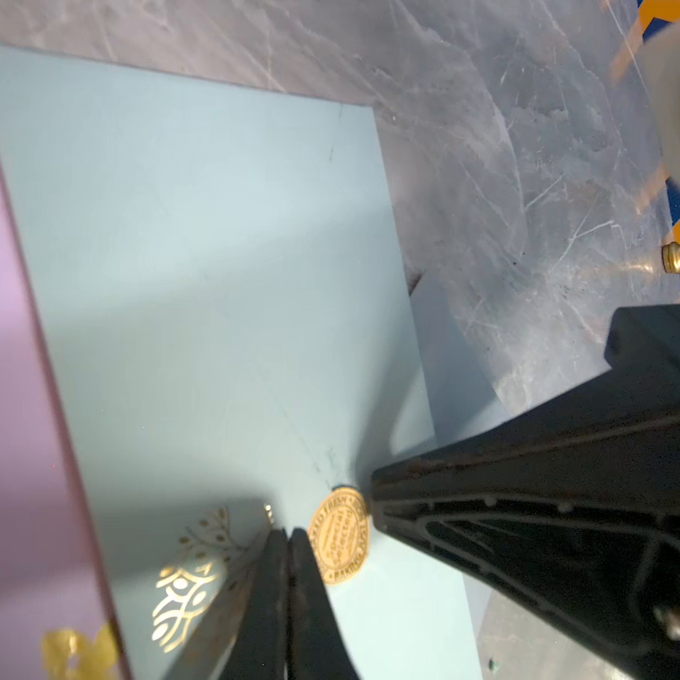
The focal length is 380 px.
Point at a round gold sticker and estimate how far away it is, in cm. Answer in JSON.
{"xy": [337, 527], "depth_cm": 11.2}
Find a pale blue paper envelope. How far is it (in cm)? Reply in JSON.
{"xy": [201, 204], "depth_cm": 9.0}
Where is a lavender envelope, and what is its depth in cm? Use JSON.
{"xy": [16, 603], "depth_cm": 6.7}
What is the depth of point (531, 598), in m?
0.106
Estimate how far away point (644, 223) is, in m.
0.353
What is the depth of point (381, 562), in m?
0.122
